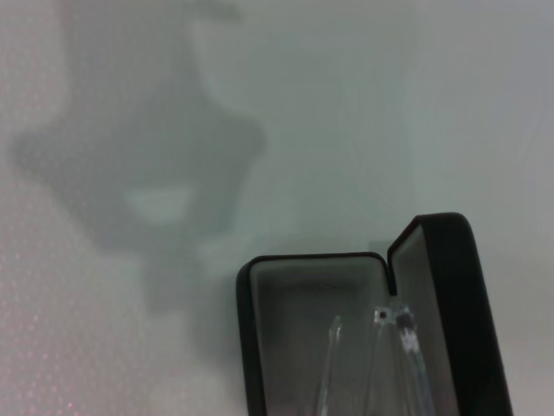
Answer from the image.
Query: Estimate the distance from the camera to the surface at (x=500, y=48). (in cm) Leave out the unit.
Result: 33.5
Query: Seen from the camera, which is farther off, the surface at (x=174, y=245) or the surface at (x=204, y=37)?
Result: surface at (x=204, y=37)
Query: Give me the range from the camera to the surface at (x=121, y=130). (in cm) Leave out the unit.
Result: 22.2
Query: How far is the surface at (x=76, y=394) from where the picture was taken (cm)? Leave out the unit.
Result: 18.9
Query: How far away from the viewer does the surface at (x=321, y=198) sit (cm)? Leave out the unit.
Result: 25.3
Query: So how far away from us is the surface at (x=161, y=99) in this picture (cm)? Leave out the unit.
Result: 23.4
